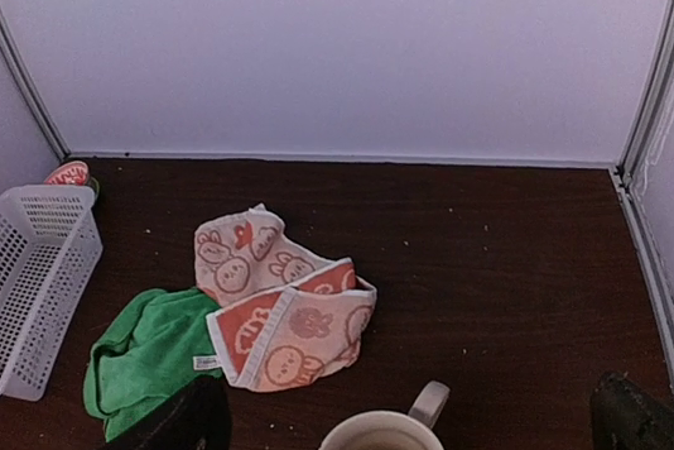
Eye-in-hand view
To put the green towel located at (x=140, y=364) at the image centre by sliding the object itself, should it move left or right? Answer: Right
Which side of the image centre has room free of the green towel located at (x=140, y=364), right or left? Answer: Right
